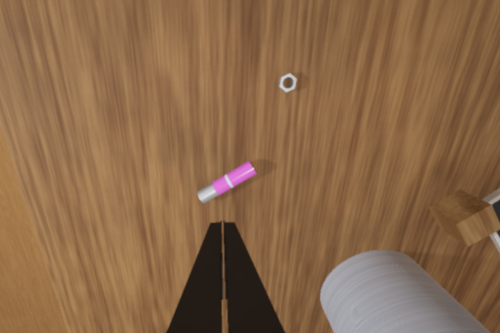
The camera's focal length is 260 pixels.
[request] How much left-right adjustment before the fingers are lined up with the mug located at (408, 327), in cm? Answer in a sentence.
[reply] Compared with the fingertips, the mug located at (408, 327) sits off to the side by 11.4 cm right.
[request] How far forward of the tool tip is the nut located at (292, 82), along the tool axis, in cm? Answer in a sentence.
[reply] The remaining forward travel before the fingers are even with the nut located at (292, 82) is 8.2 cm.
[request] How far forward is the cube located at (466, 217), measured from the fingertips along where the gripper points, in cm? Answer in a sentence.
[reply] Only counting the approach direction, the cube located at (466, 217) is forward of the fingertip plane by 6.1 cm.
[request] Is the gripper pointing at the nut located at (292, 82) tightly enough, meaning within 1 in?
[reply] no
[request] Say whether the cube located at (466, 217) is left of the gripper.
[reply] no
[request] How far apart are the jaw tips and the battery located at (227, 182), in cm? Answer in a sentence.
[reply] From the end effector fingertips to the battery located at (227, 182) it is 7.3 cm.
